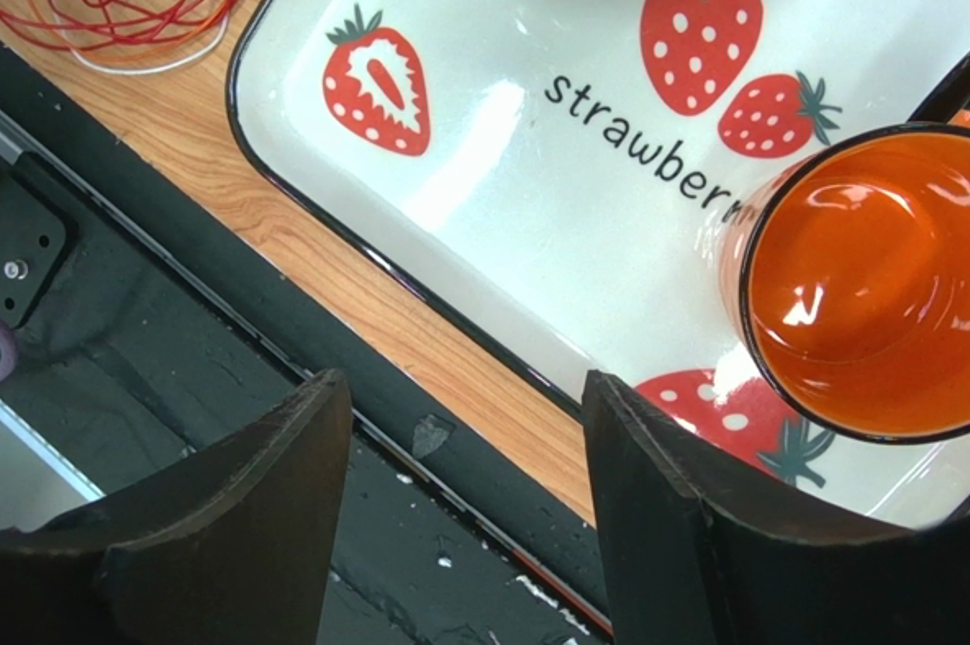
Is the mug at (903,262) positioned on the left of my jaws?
no
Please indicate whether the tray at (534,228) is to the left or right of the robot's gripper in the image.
right
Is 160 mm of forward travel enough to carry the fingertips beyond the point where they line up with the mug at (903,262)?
yes
